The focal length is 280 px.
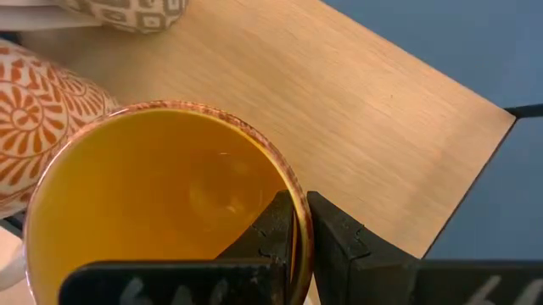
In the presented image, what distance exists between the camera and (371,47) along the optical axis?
0.582ft

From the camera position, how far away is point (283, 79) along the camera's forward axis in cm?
18.6

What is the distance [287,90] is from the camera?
0.186 m

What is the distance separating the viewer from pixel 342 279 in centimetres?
6.1

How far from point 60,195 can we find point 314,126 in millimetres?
140

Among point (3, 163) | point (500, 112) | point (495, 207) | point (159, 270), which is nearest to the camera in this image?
point (159, 270)

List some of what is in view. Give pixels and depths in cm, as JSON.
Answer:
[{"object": "orange-patterned mug", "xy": [34, 110], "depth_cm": 10.6}, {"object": "wooden board", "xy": [365, 110], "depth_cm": 18.1}]

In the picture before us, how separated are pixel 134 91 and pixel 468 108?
228 millimetres

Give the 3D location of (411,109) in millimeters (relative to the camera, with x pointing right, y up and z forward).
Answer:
(90, 30, 178)

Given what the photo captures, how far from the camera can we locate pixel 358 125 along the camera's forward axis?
18.2 centimetres

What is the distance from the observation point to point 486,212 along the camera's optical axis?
20.3 cm

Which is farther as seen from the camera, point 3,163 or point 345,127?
point 345,127

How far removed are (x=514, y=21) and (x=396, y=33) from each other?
9.0cm

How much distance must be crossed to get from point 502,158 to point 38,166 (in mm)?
281

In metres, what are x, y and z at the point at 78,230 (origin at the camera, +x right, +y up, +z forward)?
(-0.078, -0.030, 0.108)

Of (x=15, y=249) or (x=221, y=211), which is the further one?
(x=15, y=249)

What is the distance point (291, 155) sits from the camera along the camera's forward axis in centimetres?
18.9

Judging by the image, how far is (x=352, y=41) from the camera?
0.178 m
